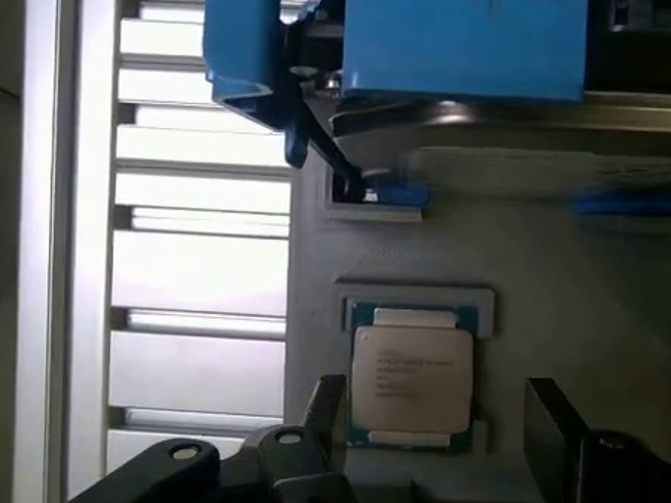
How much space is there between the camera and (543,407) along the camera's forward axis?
122 millimetres

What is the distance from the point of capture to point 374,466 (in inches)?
8.73

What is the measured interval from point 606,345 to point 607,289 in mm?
21

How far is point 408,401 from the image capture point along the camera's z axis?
0.206 m

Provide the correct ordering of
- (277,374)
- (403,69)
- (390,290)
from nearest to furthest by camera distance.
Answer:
(403,69), (390,290), (277,374)

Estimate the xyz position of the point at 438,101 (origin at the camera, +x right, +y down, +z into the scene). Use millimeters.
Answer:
(12, -18, 67)

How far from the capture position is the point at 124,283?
0.236 m

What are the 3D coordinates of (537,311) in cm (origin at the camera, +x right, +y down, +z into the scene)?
(7.5, 2.2, 21.2)

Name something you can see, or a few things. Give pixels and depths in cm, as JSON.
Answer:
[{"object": "cpu", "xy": [412, 377], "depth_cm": 20.6}]

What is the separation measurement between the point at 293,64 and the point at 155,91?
0.585 ft

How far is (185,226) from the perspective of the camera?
23.3 centimetres

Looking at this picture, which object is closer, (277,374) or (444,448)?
(444,448)

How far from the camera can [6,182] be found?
1.093 metres

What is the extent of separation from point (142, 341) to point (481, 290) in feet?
0.435

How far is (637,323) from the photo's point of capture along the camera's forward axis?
0.682ft

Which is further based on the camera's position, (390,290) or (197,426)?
(197,426)

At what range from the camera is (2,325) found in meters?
1.123

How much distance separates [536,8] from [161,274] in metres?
0.199
